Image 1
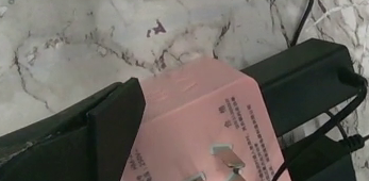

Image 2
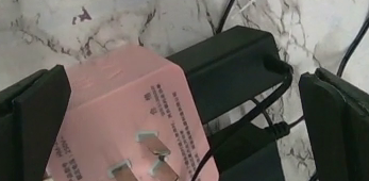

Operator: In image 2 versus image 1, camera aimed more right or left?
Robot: Right
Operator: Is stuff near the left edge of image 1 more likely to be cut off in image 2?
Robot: Yes
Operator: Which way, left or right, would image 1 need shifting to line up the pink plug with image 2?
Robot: Left
